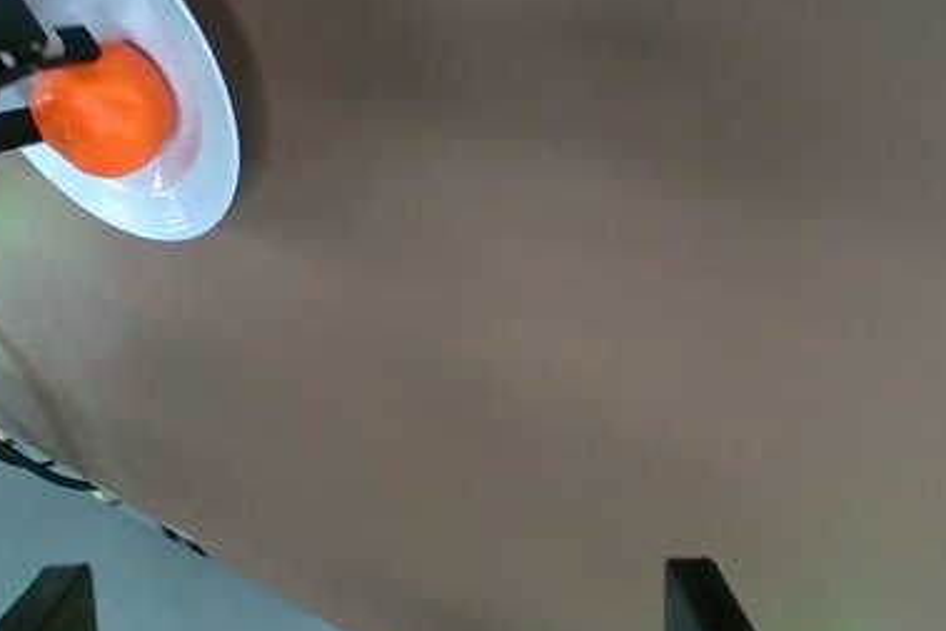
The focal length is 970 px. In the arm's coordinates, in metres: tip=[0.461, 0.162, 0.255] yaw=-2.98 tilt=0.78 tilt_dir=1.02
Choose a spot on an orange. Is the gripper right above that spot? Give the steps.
Orange: at (106, 113)
Where the gripper would land: (804, 4)
Offset right in the picture ~ -0.322 m
Offset up in the picture ~ -0.121 m
Picture right, in the arm's axes = (cos(yaw), sin(yaw)) = (cos(-2.98), sin(-2.98)) = (-0.987, -0.161)
Picture up, in the arm's axes = (-sin(yaw), cos(yaw)) = (0.161, -0.987)
Move = offset right * picture right + offset up * picture up = -0.322 * (-0.987, -0.161) + (-0.121) * (0.161, -0.987) = (0.298, 0.171) m
Goal = tip + move = (0.461, 0.162) + (0.298, 0.171) = (0.759, 0.333) m
Distance to move = sqrt(0.298**2 + 0.171**2) = 0.344 m
Lined up (within 0.02 m)? 0.344 >= 0.02, so no
